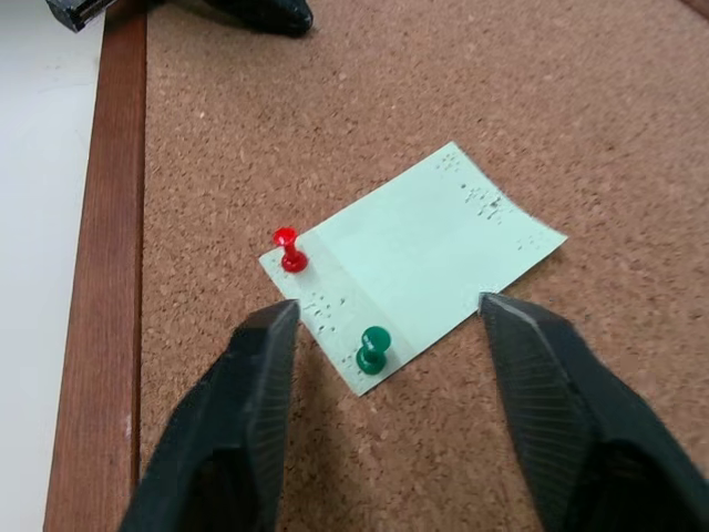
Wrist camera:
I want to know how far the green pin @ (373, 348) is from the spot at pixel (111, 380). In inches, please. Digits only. 2.6
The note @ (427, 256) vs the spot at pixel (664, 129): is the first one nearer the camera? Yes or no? yes
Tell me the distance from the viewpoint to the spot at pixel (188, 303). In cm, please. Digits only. 12.1
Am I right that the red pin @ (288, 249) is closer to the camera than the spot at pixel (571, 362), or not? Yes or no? no
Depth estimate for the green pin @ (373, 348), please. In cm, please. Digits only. 10.5
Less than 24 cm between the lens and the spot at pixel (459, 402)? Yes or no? yes
